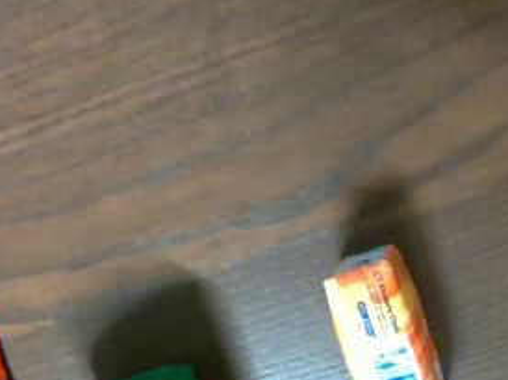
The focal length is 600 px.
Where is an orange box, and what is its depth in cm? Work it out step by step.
Location: (379, 316)
Edges: (351, 372), (432, 346)
Apparent size = sqrt((432 - 351)^2 + (372 - 346)^2) = 85 px
Actual size ≈ 3.1 cm
Depth = focal length * actual size / apparent size = 600 * 3.1 / 85 = 21.9 cm
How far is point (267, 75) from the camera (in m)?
0.25
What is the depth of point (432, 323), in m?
0.26
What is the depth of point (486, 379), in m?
0.26
